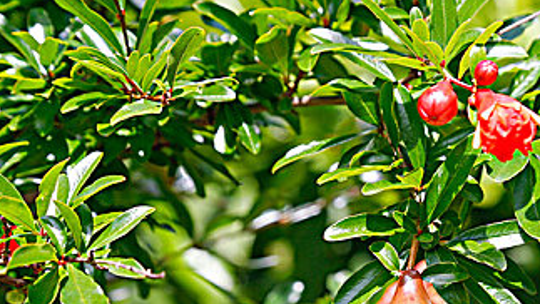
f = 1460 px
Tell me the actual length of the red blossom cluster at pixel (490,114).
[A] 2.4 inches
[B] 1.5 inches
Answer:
[B]
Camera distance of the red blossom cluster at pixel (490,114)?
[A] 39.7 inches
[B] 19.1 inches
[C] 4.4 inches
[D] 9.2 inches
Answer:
[B]
